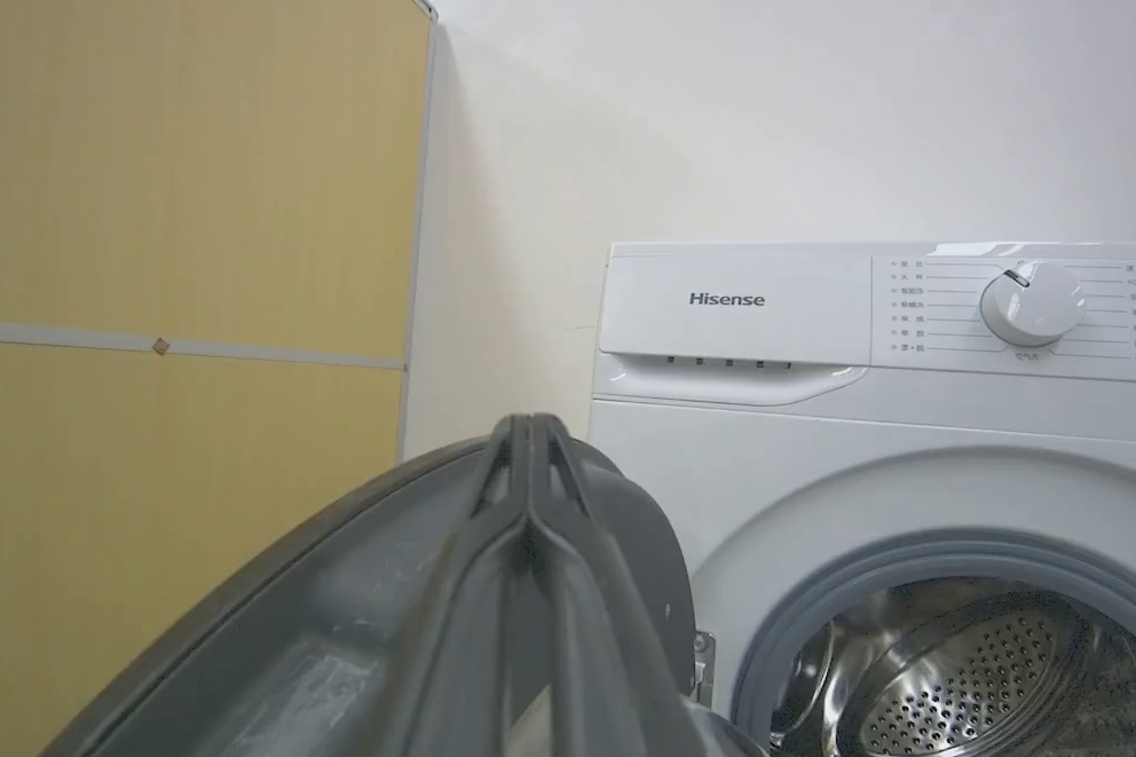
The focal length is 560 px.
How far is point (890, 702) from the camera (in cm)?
72.4
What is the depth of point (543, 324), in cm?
101.5
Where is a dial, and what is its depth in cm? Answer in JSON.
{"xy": [1033, 305], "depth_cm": 36.4}
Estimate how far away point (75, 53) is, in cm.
51.7
